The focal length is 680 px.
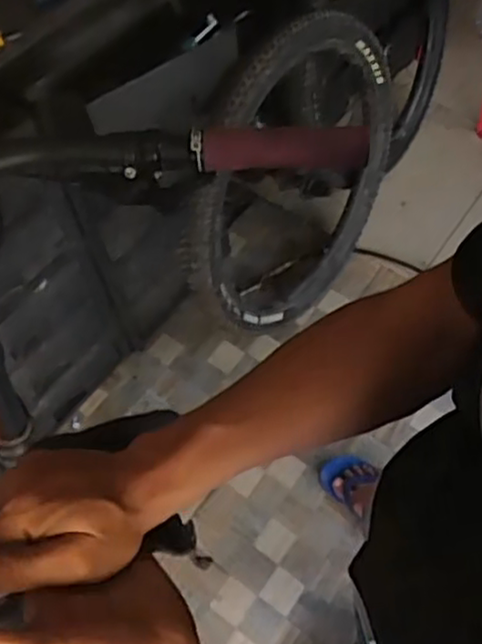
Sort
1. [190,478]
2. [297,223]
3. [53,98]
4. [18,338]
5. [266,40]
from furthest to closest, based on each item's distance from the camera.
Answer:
[297,223] → [18,338] → [266,40] → [53,98] → [190,478]

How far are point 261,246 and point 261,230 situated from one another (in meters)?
0.043

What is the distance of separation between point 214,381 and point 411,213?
64.7cm

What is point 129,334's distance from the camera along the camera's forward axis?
1.602 metres

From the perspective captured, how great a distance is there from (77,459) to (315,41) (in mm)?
991

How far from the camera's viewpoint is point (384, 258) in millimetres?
1681

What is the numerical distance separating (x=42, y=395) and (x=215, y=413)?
1052 mm

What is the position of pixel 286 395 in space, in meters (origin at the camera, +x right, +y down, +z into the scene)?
(0.031, 0.049, 0.468)

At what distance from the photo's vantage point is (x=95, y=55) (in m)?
1.191

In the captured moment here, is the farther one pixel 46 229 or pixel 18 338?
pixel 18 338

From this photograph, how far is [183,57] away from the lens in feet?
3.444

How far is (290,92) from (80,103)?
523 millimetres

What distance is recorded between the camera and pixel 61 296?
133.5 centimetres

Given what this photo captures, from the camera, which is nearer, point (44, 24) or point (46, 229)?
point (44, 24)

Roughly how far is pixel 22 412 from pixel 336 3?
1.177m

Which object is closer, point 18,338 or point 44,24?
point 44,24

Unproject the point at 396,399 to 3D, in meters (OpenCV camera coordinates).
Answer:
(0.107, 0.053, 0.471)

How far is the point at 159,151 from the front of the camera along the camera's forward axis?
49.9cm

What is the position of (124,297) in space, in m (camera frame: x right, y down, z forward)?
(-0.254, -0.055, 1.509)

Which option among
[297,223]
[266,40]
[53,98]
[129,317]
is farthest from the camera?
[297,223]

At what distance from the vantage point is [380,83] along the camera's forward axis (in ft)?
4.869

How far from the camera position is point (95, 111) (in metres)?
1.007

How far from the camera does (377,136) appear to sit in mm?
1571
